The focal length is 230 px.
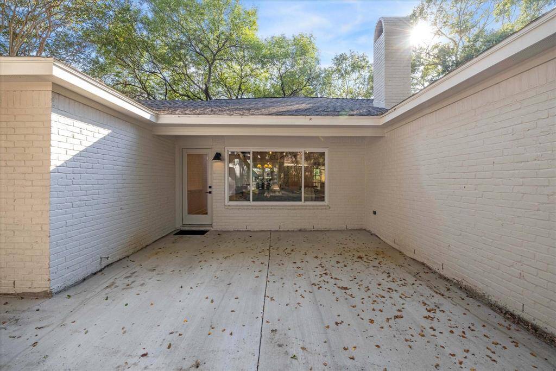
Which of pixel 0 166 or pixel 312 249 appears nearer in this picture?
pixel 0 166

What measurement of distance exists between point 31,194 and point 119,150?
1.56 m

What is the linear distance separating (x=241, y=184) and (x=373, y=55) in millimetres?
5635

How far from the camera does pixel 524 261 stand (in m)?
2.44

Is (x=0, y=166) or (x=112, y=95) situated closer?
(x=0, y=166)

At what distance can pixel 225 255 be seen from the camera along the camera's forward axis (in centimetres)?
462

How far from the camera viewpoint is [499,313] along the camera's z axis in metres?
2.64

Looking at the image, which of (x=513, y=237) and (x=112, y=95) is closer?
(x=513, y=237)

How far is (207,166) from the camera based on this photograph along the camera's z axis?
6.66 m

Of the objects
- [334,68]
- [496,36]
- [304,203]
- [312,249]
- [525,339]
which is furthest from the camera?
[334,68]

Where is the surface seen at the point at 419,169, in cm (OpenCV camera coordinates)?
(260, -30, 427)

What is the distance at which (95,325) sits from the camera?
2412 mm

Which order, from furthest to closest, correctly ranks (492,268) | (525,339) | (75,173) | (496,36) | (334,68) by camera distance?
(334,68) > (496,36) > (75,173) > (492,268) > (525,339)

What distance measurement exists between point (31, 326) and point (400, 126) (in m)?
6.33

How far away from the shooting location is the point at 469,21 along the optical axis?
42.2ft

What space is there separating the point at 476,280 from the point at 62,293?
17.9ft

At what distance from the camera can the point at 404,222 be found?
15.6 ft

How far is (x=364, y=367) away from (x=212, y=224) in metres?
5.40

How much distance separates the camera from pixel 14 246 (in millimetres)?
2963

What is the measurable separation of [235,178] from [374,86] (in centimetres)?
509

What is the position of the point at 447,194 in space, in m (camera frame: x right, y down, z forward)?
(2.60, 0.13, 3.55)

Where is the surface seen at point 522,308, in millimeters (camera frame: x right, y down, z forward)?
(2582, 1301, 2447)

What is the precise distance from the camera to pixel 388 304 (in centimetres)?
285
